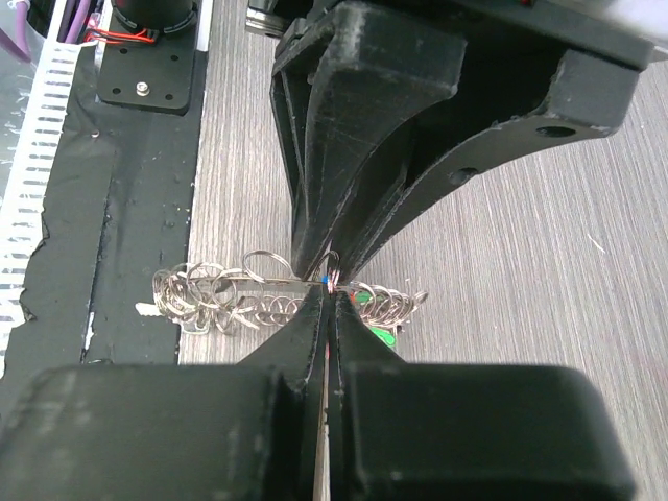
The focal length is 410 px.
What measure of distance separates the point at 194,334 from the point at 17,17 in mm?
296

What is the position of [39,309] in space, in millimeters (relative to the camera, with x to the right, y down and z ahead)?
(-198, 40, 270)

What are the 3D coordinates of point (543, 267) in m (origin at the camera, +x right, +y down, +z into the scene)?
(0.189, 0.016, 0.370)

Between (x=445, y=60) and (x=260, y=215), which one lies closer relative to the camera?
(x=445, y=60)

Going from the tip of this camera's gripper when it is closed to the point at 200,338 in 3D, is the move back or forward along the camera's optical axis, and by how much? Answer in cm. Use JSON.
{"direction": "forward", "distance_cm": 13.9}

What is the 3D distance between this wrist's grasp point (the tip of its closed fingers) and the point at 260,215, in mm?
191

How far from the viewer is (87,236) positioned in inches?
11.44

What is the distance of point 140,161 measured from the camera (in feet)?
1.040

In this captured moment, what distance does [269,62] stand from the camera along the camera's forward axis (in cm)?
37.3

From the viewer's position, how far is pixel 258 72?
1.203ft

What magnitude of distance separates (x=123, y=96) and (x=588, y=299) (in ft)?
1.435

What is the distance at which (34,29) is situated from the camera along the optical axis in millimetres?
336

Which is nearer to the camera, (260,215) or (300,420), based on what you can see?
(300,420)

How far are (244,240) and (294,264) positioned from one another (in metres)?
0.168

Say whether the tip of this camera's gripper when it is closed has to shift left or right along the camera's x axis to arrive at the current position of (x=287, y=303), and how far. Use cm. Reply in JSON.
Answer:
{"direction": "left", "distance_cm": 3.3}

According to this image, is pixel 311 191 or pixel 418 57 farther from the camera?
pixel 311 191

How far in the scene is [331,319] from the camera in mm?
112

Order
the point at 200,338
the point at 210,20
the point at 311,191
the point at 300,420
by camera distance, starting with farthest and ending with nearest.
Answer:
the point at 210,20 → the point at 200,338 → the point at 311,191 → the point at 300,420

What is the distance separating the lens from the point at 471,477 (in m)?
0.029

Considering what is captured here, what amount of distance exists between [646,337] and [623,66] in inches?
15.39

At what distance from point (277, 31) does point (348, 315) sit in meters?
0.097

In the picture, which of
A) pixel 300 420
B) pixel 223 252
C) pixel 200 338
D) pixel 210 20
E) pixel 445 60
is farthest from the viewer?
pixel 210 20

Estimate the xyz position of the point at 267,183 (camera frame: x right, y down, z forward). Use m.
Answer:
(-0.056, -0.055, 0.336)

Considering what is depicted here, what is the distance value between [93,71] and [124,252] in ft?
0.519

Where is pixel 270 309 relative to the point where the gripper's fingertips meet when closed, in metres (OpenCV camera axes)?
(-0.045, 0.026, 0.151)

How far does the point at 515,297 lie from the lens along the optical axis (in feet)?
1.160

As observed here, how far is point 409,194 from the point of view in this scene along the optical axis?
0.400 feet
